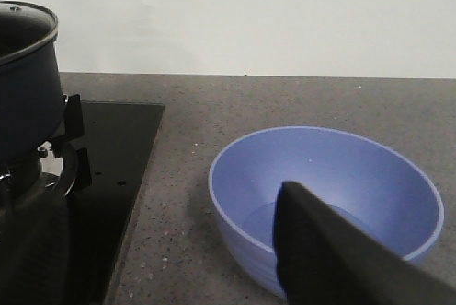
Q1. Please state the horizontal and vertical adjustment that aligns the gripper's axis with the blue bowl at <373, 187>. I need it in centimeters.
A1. Shift 15.4 cm to the right and 11.6 cm down.

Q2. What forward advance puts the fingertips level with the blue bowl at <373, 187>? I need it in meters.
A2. The blue bowl at <373, 187> is 0.198 m ahead.

